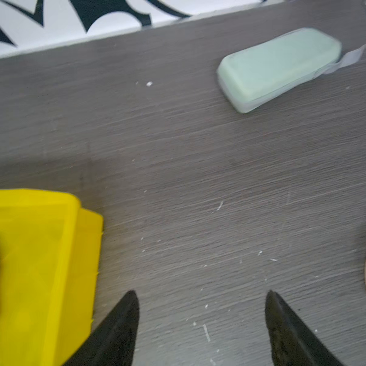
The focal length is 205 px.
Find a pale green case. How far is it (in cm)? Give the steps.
Position in the image: (277, 68)
Edge pixels: (222, 91), (335, 38)
Span in the image = √((335 - 222)² + (91 - 38)²) = 125 px
Physical span ≈ 17.3 cm
Distance from the camera = focal length · physical span / span in the image = 205 · 17.3 / 125 = 28.4 cm
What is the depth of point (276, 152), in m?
0.282
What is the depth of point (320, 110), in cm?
30.0
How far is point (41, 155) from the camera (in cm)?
29.2
